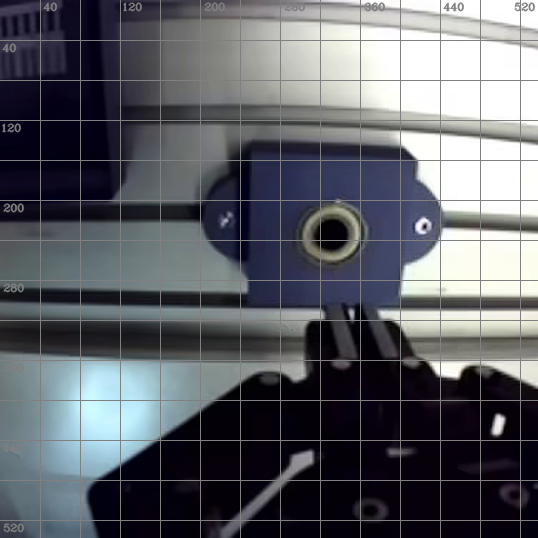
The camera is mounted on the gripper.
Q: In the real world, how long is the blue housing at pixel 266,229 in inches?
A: 5 inches.
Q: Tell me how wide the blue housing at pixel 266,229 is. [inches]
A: 3 inches.
